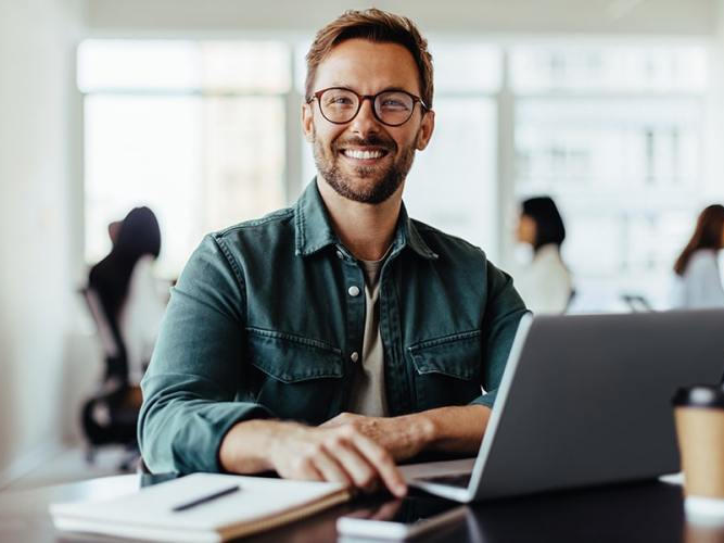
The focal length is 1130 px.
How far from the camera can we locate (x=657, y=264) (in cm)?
756

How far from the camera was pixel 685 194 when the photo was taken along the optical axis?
24.9 feet

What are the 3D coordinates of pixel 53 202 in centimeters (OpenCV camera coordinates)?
(-178, -40, 656)

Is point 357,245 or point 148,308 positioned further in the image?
point 148,308

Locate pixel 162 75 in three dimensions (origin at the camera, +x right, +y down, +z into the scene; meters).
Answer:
(-1.28, -1.26, 7.27)

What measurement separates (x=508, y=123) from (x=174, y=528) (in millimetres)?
6758

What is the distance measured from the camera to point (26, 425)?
18.6 feet

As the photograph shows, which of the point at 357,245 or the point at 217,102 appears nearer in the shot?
the point at 357,245

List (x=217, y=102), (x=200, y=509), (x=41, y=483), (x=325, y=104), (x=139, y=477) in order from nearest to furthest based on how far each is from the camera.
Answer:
(x=200, y=509), (x=139, y=477), (x=325, y=104), (x=41, y=483), (x=217, y=102)

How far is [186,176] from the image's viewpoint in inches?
290

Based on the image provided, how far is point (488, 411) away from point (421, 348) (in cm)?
26

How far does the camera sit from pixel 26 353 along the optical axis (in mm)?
5660

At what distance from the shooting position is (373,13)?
174 centimetres

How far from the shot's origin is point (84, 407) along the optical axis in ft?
17.3

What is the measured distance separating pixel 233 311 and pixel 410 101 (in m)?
0.41

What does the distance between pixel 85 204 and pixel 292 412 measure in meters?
5.91

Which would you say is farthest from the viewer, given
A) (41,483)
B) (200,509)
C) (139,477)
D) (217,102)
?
(217,102)

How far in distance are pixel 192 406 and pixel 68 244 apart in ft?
19.6

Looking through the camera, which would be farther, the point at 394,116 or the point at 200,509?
the point at 394,116

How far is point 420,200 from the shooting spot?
24.9ft

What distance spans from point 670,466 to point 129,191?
6464mm

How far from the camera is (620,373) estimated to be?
1.05 metres

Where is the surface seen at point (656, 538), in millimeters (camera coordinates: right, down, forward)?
(237, 215, 906)
